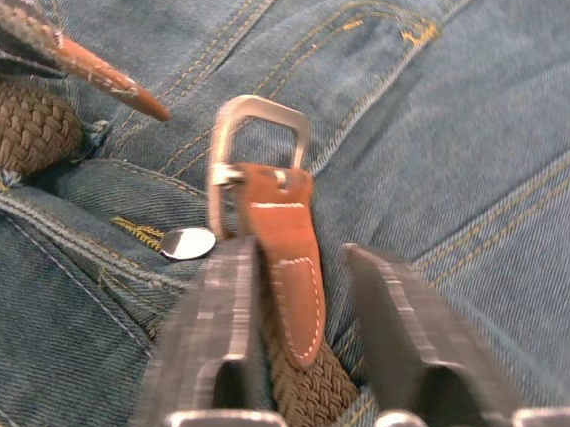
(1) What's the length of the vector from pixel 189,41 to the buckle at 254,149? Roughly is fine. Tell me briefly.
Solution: Estimated: 3 in.
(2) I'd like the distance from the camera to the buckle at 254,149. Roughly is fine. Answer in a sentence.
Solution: The buckle at 254,149 sits about 6 in away.
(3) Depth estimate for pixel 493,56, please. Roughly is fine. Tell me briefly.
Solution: 7 in from the camera.
